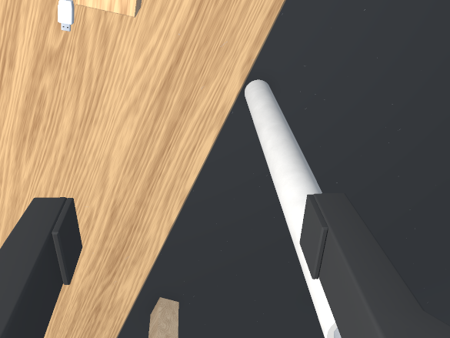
How far away is the plug from the hand's fingertips? Answer: roughly 0.305 meters
Moving forward 0.5 meters along where it's aimed, does the hand stay short of the spot at (189, 120)? Answer: no
To get my fingers lined up with the spot at (105, 88), which way and how far do I move sideways? Answer: 0.085 meters to the left
Which way, and how far, should the hand shift sideways to be centered on the spot at (189, 120)? Answer: 0.002 meters to the left
How far ahead of the fingertips is the spot at (105, 88), measured along the gripper's pointing direction? Answer: roughly 0.294 meters
